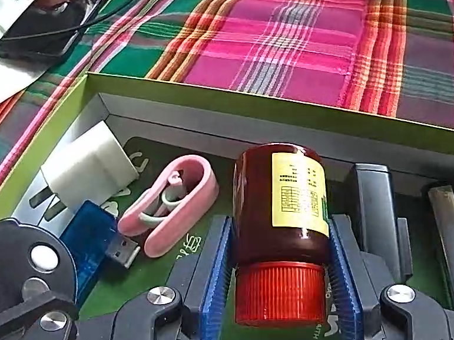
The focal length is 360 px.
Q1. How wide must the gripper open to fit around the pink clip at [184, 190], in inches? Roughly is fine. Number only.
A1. 1

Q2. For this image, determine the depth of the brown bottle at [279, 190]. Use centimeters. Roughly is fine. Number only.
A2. 11

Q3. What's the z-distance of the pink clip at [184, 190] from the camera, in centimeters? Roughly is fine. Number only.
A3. 16

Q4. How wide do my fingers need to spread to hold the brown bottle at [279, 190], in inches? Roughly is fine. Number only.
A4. 1

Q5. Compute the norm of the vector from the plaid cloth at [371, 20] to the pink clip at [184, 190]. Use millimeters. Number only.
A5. 178

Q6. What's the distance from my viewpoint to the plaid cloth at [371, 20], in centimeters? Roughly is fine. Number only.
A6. 25

